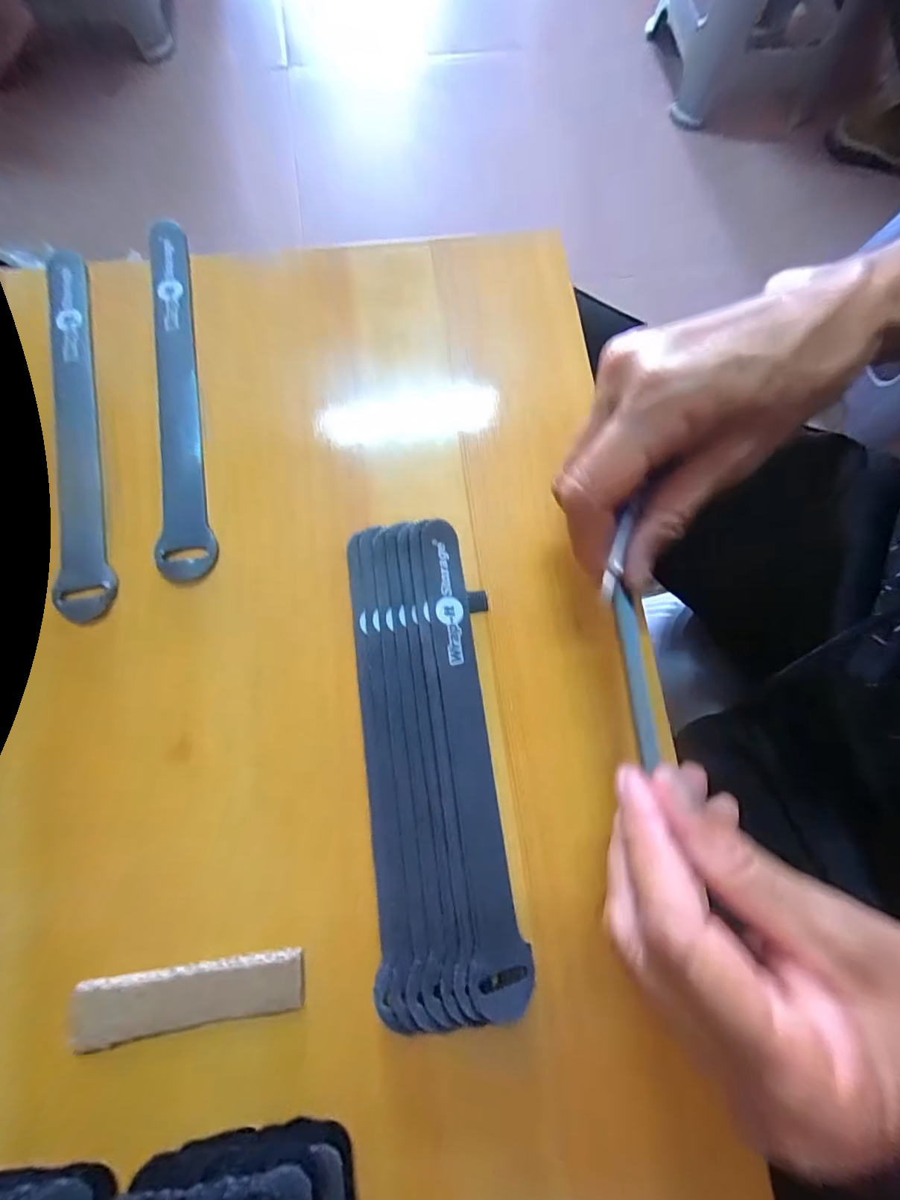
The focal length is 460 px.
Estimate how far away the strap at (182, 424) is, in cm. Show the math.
Edges: (180, 228), (187, 584)
Actual size ≈ 17.9 cm
Size in pixels = √((187 - 180)² + (584 - 228)²) = 356 px
Distance from the camera = focal length · actual size / size in pixels = 460 · 17.9 / 356 = 23.1 cm
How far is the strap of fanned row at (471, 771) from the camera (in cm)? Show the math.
Edges: (452, 531), (500, 1024)
Actual size ≈ 21.4 cm
Size in pixels = √((500 - 452)² + (1024 - 531)²) = 495 px
Distance from the camera = focal length · actual size / size in pixels = 460 · 21.4 / 495 = 19.9 cm
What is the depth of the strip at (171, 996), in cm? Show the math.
Edges: (68, 1021), (304, 973)
Actual size ≈ 9.2 cm
Size in pixels = √((304 - 68)² + (1021 - 973)²) = 241 px
Distance from the camera = focal length · actual size / size in pixels = 460 · 9.2 / 241 = 17.6 cm
